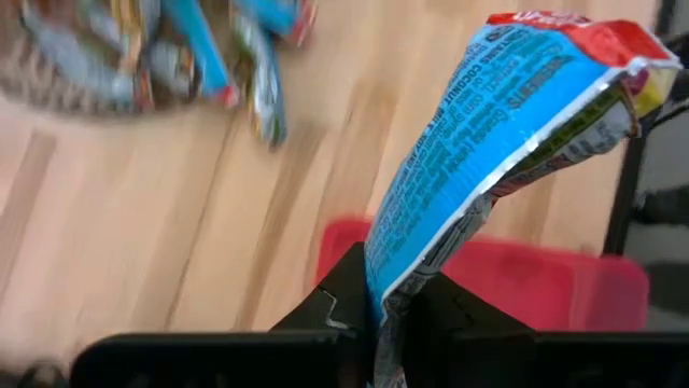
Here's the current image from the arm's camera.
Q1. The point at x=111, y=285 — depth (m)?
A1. 0.303m

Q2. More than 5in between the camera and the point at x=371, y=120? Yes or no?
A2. yes

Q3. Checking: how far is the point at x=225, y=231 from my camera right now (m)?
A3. 0.312m

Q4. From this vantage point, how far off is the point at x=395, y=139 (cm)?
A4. 32.7cm

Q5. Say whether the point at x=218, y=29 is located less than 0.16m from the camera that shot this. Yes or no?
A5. no

